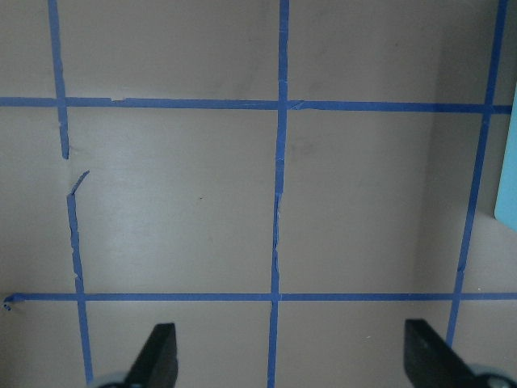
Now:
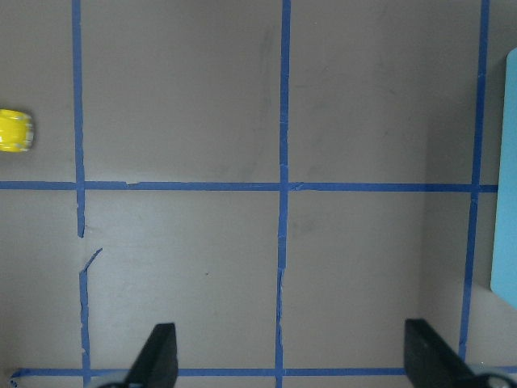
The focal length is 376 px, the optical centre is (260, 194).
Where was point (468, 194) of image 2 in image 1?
[480, 115]
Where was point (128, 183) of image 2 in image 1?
[113, 100]
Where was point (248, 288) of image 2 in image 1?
[244, 213]
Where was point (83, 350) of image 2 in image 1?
[76, 275]
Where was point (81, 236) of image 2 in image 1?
[65, 157]
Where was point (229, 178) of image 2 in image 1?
[222, 95]
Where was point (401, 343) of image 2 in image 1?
[398, 270]
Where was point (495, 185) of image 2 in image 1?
[509, 106]
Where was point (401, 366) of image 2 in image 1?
[398, 292]
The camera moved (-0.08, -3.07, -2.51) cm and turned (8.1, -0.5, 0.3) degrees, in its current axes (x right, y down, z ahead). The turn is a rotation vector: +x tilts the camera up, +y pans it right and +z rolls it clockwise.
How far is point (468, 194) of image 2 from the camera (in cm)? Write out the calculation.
Same point in image 1: (480, 115)
Lens distortion: small
Corrected for the turn = (480, 115) rotated by (-8.1, 0.5, -0.3) degrees = (480, 168)
Disparity in y = 168 - 194 = -26 px
Pixels from centre = 168 - 194 = -26 px
Depth = (focal length * move down - pixels from centre * move ahead) / disparity = (376 * (-3.07) - (-26) * (-2.51)) / (-26) = (-1154.32 - 65.26) / (-26) = -1219.58 / (-26) = 46.9 cm
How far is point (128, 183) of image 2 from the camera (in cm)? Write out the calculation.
Same point in image 1: (113, 100)
Lens distortion: small
Corrected for the turn = (113, 100) rotated by (-8.1, 0.5, -0.3) degrees = (120, 156)
Disparity in y = 156 - 183 = -27 px
Pixels from centre = 156 - 194 = -38 px
Depth = (focal length * move down - pixels from centre * move ahead) / disparity = (376 * (-3.07) - (-38) * (-2.51)) / (-27) = (-1154.32 - 95.38) / (-27) = -1249.7 / (-27) = 46.3 cm
